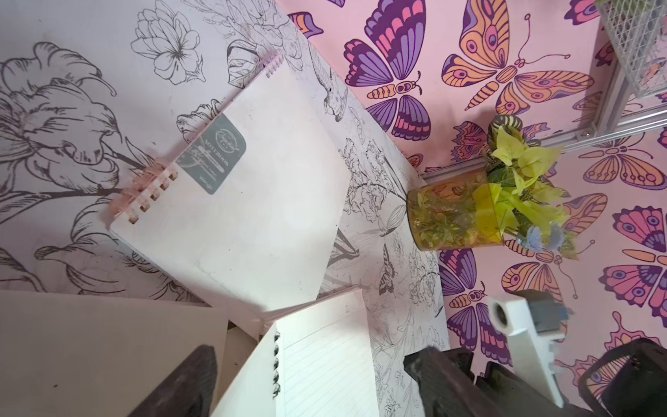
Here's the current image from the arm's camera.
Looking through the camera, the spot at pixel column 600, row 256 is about 61.7 centimeters away.
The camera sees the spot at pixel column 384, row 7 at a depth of 38.9 centimeters.
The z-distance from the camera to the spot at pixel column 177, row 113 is 19.4 centimeters.
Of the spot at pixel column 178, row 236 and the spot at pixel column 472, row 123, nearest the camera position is the spot at pixel column 178, row 236.
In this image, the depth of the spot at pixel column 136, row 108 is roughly 17.1 centimeters.
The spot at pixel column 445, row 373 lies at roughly 7.9 centimeters from the camera.
